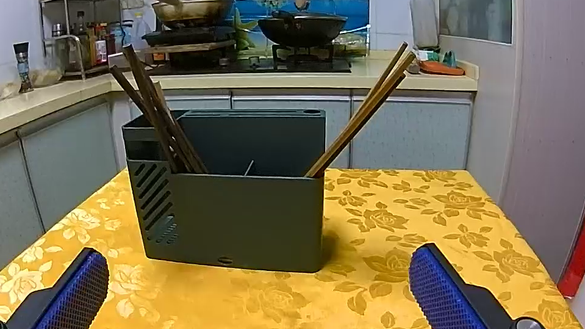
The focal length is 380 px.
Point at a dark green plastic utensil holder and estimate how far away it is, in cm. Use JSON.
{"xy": [253, 213], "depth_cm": 37.9}
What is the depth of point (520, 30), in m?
0.677
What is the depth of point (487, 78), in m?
0.901
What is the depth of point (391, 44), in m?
1.520
